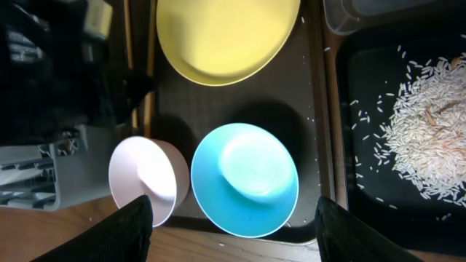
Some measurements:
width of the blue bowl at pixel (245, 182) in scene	113 mm.
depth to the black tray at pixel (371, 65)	229 mm.
